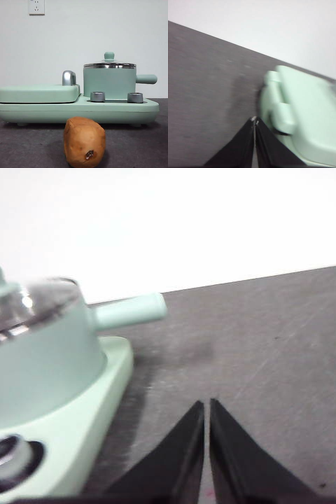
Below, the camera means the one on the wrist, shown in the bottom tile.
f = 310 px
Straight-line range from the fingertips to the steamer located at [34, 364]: 22.0 centimeters.
